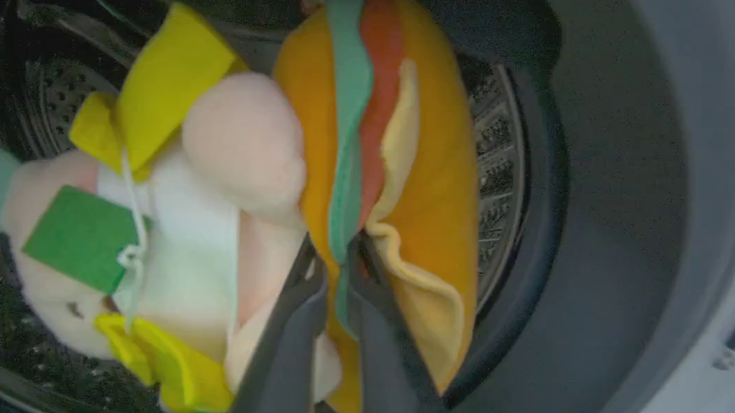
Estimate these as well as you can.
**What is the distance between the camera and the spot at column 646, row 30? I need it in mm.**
It's about 66 mm away.

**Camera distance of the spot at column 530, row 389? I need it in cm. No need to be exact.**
15 cm.

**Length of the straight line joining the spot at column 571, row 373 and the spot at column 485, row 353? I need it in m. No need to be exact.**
approx 0.05 m

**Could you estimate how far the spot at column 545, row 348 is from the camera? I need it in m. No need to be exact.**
About 0.15 m from the camera.

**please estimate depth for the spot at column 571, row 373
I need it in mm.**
Approximately 137 mm.

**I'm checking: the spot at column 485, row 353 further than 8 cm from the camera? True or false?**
True

